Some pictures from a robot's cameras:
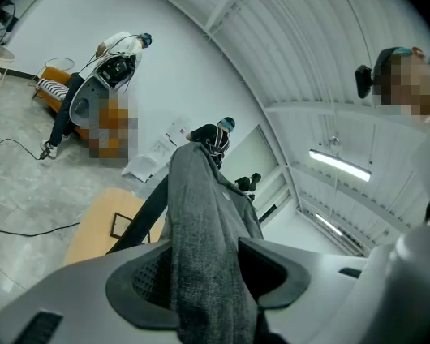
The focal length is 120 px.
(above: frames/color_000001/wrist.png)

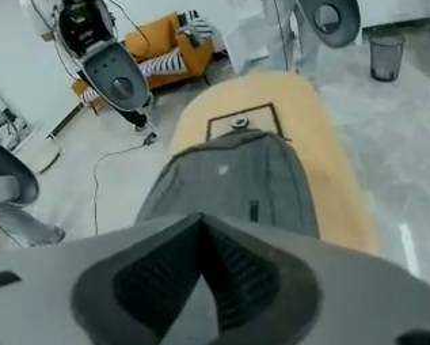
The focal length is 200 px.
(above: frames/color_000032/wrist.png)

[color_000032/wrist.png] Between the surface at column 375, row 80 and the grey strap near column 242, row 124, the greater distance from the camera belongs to the surface at column 375, row 80.
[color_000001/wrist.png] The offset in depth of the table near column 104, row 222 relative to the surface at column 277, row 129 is -1.99 m.
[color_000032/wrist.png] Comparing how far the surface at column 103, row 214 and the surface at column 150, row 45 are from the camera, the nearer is the surface at column 103, row 214.
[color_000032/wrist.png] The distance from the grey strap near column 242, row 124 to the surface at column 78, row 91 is 2.16 m.
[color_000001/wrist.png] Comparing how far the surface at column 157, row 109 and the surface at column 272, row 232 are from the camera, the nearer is the surface at column 157, row 109.
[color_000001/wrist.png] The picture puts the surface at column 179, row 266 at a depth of 0.07 m.
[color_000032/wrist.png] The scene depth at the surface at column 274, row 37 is 0.93 m.
